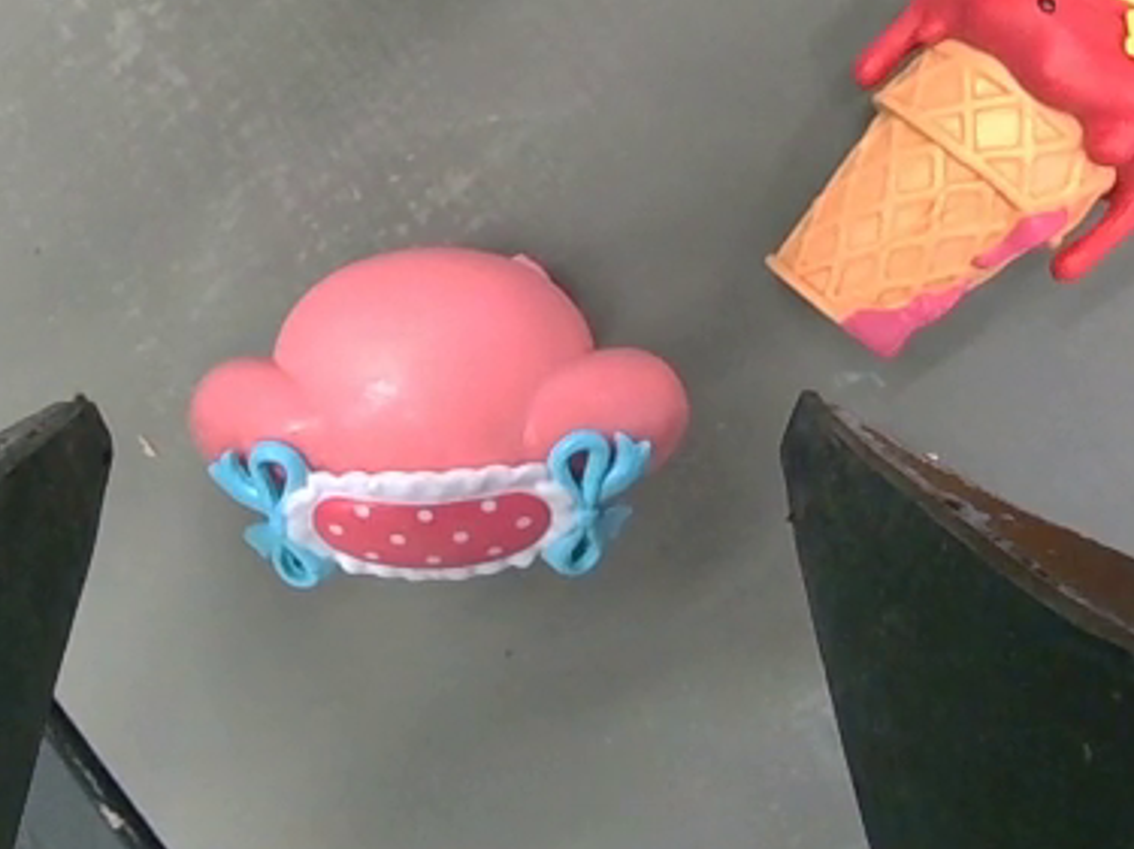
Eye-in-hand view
The small figurine at 436,424 less wide than 0.02 metres?
A. No
B. Yes
Answer:
A. No
distance from camera to the small figurine at 436,424?
A. 0.070 metres
B. 0.127 metres
Answer:
B. 0.127 metres
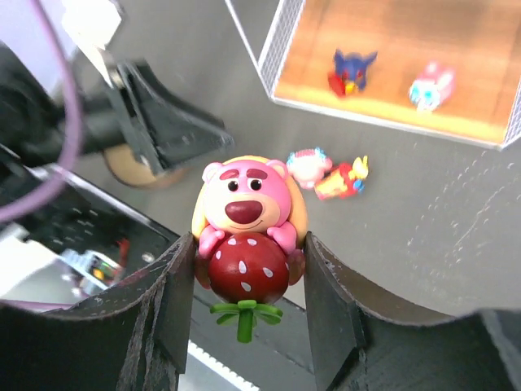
The red strawberry at 248,268 less wide than 0.06 metres?
A. No
B. Yes
Answer:
B. Yes
distance from camera to the pink toy at 433,85?
A. 0.201 metres
B. 0.342 metres
Answer:
B. 0.342 metres
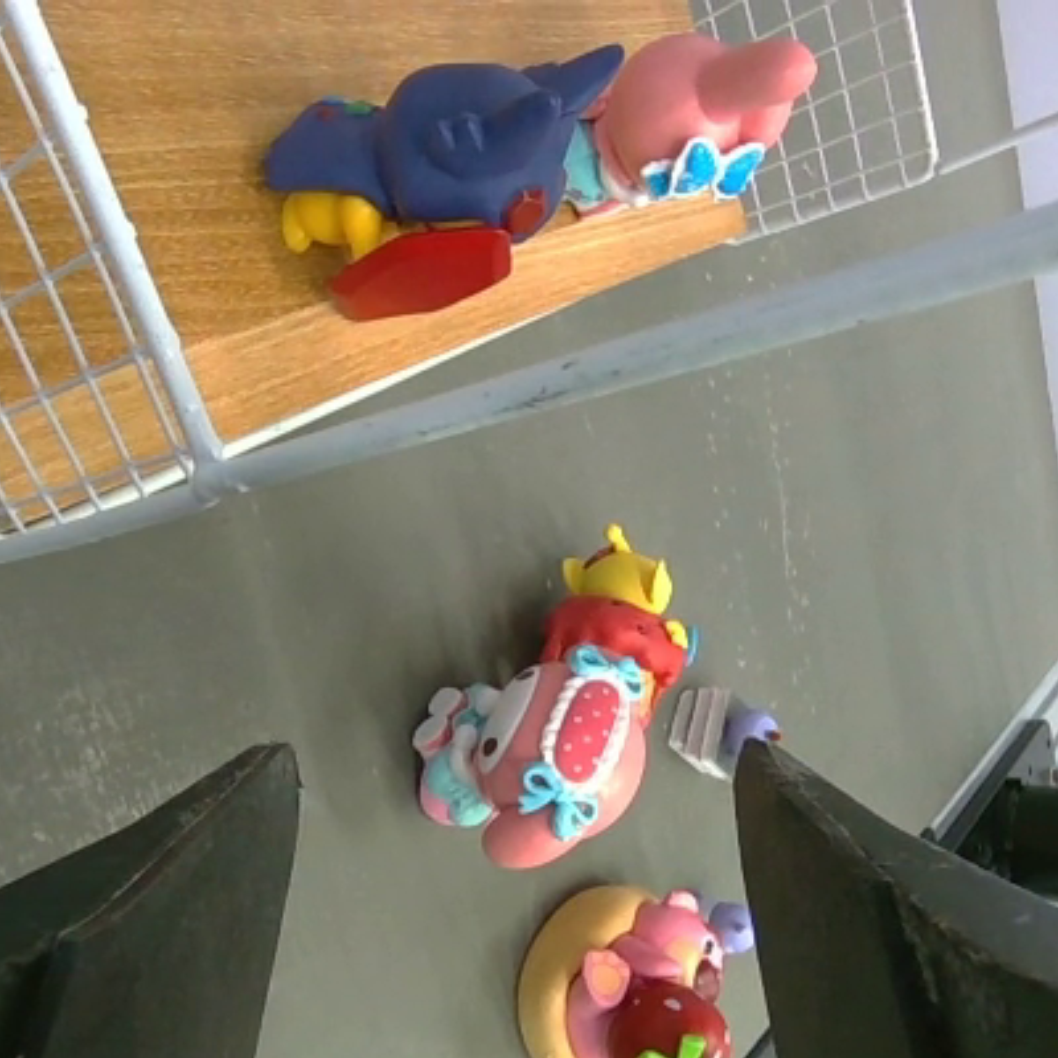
The pink toy at 535,760 less wide than 0.029 metres?
A. No
B. Yes
Answer:
A. No
distance from camera to the pink toy at 535,760?
A. 0.225 metres
B. 0.050 metres
C. 0.106 metres
Answer:
A. 0.225 metres
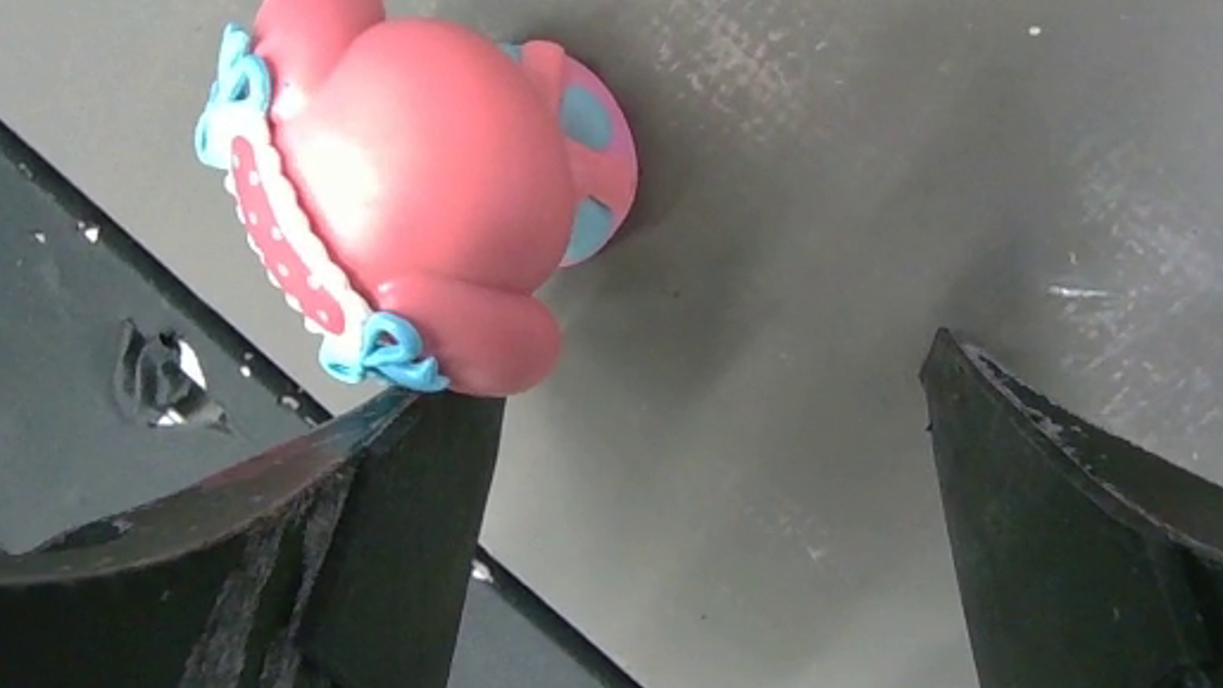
distance from camera to the small figurine at 419,165?
A. 0.064 metres
B. 0.104 metres
Answer:
B. 0.104 metres
